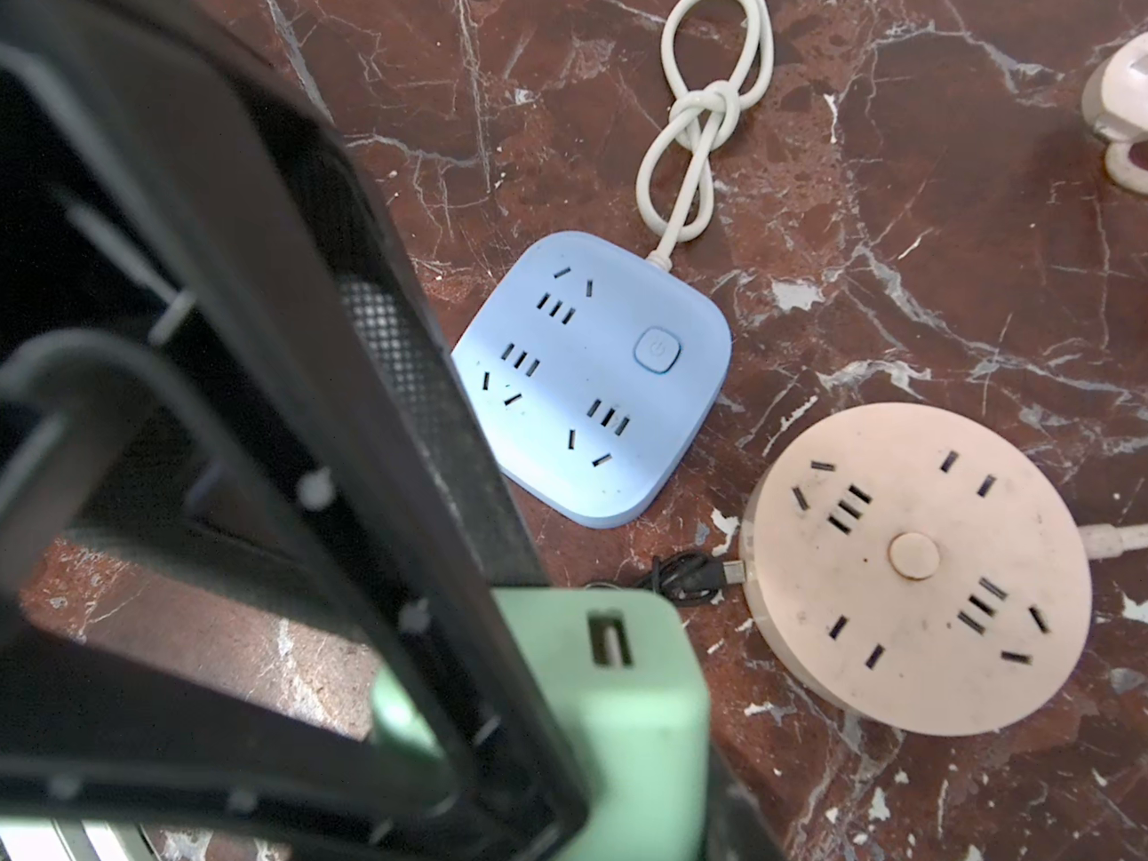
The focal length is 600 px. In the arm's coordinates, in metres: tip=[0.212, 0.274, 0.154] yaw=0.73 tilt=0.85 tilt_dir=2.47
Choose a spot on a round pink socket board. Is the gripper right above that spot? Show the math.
Round pink socket board: pixel (915, 567)
Going straight down, the gripper lands at: (521, 756)
Offset right in the image ≈ 0.109 m
Offset up in the image ≈ 0.038 m
Image right, in the arm's axes = (cos(yaw), sin(yaw)) = (cos(0.73), sin(0.73)) = (0.745, 0.667)
Image up, in the arm's axes = (-sin(yaw), cos(yaw)) = (-0.667, 0.745)
Move = offset right × image right + offset up × image up = 0.109 × (0.745, 0.667) + 0.038 × (-0.667, 0.745) = (0.056, 0.101) m
New position = tip + move = (0.212, 0.274) + (0.056, 0.101) = (0.268, 0.375) m
Distance to move = √(0.056² + 0.101²) = 0.115 m
Lined up (within 0.02 m)? 0.115 ≥ 0.02, so no
